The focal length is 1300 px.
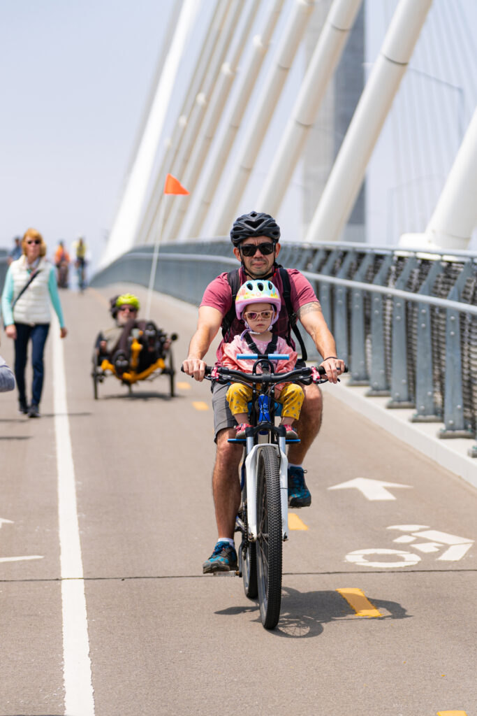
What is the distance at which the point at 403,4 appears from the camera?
1989 centimetres

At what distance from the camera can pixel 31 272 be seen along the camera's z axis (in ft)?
44.7

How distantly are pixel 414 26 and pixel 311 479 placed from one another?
38.1 feet

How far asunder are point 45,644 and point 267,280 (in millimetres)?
2132

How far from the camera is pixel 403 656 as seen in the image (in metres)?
5.81

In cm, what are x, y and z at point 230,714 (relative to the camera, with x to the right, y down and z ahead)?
(-3, 139, 509)

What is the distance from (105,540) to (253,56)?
106 ft

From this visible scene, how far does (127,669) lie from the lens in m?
5.69

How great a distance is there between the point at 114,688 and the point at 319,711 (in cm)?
89

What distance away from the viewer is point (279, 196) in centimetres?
3112

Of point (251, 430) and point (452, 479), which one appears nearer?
point (251, 430)

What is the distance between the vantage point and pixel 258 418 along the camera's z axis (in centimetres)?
648

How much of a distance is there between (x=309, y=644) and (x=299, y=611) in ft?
1.86

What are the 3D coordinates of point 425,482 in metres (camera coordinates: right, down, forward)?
(1.44, 0.96, 10.04)

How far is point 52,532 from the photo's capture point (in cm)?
847

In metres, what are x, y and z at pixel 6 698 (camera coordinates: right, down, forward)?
(-0.94, 1.38, 5.28)

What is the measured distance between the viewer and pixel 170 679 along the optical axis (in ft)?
18.1

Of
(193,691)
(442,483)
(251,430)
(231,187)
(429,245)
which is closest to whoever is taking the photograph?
(193,691)

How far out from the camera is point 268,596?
6082 mm

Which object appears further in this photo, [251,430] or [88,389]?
[88,389]

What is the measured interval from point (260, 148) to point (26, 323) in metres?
23.9

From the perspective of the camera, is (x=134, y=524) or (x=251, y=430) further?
(x=134, y=524)

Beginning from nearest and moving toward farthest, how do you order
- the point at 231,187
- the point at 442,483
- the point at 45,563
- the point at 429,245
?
the point at 45,563 → the point at 442,483 → the point at 429,245 → the point at 231,187
